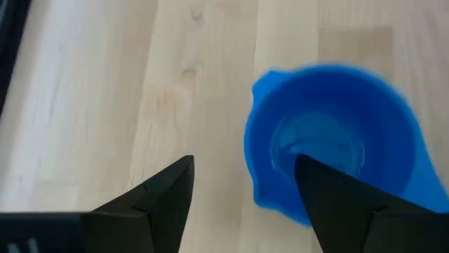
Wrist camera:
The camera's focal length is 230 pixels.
to reach the blue cup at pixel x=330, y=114 the gripper should move how much each direction in its frame
[millimetres] -> 56 mm right, 14 mm up, 43 mm forward.
